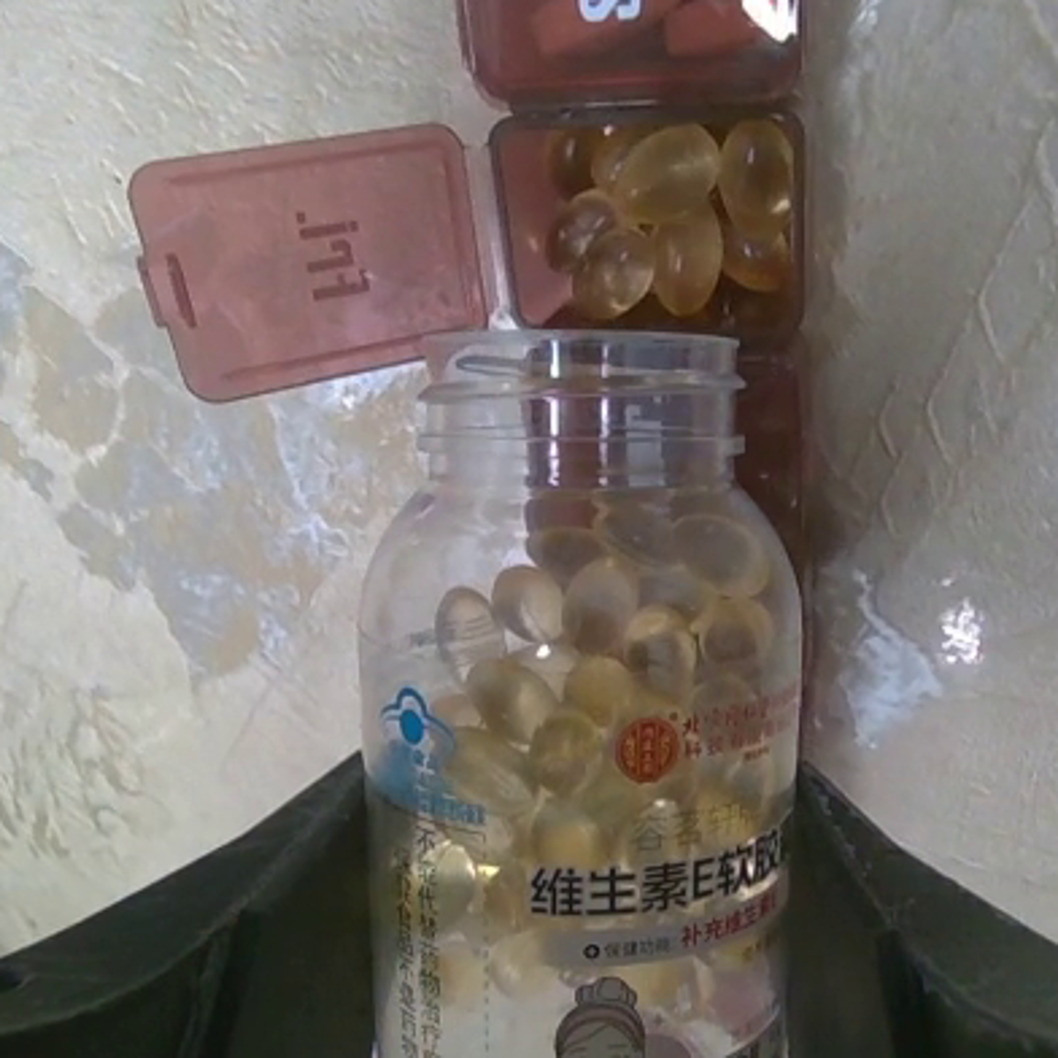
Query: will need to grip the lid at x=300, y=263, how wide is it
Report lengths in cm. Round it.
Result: 3
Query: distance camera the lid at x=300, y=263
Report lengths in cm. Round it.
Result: 12
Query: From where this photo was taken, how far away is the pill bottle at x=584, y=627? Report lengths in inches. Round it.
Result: 4
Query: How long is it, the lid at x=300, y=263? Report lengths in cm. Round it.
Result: 4
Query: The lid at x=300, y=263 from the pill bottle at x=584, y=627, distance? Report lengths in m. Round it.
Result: 0.06
